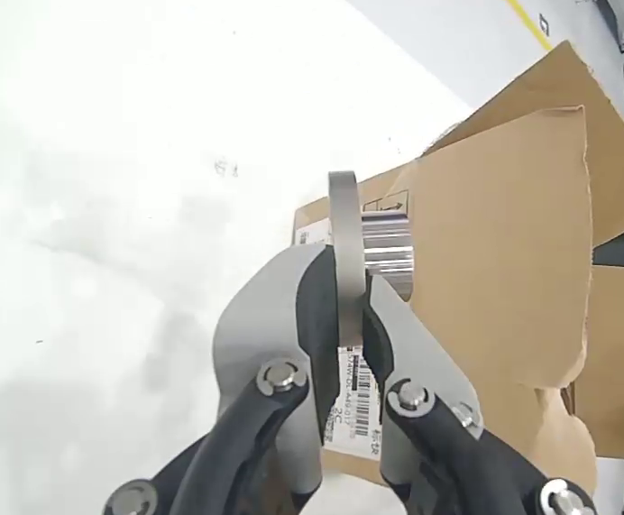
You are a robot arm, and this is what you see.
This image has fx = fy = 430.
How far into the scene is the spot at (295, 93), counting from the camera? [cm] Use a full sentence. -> The depth of the spot at (295, 93) is 47.7 cm.
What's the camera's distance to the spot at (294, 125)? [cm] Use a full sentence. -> Seen from the camera, the spot at (294, 125) lies at a depth of 46.9 cm.
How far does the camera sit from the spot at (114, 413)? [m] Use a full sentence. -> From where the picture was taken, the spot at (114, 413) is about 0.322 m away.
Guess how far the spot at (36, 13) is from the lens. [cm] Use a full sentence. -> The z-distance from the camera to the spot at (36, 13) is 33.4 cm.
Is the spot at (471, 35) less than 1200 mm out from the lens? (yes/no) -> no
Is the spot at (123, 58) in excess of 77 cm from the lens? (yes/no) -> no
